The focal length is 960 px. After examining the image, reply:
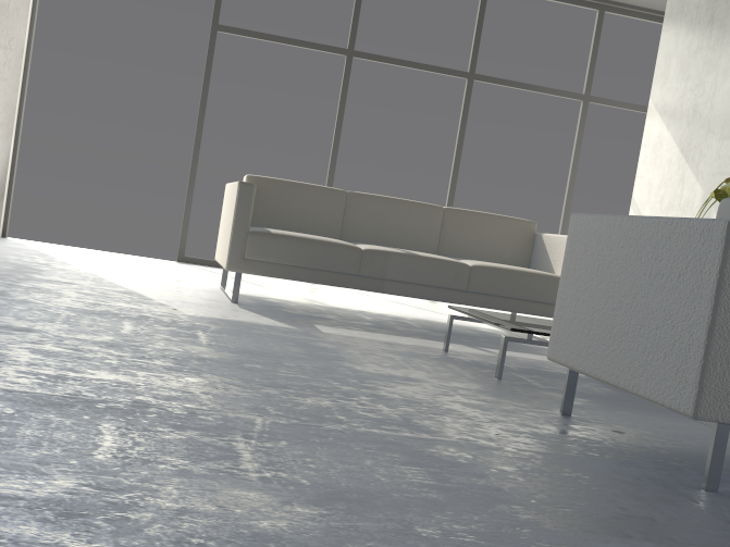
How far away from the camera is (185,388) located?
91.8 inches

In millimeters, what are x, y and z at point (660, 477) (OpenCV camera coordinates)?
(669, 464, 2210)

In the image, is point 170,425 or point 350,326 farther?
point 350,326

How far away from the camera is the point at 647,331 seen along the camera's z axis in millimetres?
2347

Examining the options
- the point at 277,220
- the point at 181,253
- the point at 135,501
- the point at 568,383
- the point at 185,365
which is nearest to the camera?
the point at 135,501

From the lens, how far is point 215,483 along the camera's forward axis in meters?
1.57

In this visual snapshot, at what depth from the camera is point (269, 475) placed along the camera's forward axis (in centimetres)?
167

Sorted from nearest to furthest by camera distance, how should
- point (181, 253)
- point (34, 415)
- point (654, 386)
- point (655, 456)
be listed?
point (34, 415)
point (654, 386)
point (655, 456)
point (181, 253)

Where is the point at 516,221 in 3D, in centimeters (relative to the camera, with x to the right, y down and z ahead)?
(86, -30, 559)

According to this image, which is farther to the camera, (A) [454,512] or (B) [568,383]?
(B) [568,383]

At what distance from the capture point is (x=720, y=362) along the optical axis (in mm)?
2114

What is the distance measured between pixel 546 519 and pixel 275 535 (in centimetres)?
56

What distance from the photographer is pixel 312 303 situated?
536 cm

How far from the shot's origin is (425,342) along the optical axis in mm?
4317

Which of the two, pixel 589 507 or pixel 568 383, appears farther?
pixel 568 383

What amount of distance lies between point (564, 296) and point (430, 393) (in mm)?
484

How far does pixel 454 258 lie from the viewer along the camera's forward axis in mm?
5321

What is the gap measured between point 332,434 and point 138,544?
883mm

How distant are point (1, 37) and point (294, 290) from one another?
2723 mm

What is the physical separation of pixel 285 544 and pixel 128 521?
0.22 meters

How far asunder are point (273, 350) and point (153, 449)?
153 centimetres

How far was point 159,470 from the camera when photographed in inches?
62.7

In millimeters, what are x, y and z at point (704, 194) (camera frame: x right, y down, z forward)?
(2027, -473, 5889)
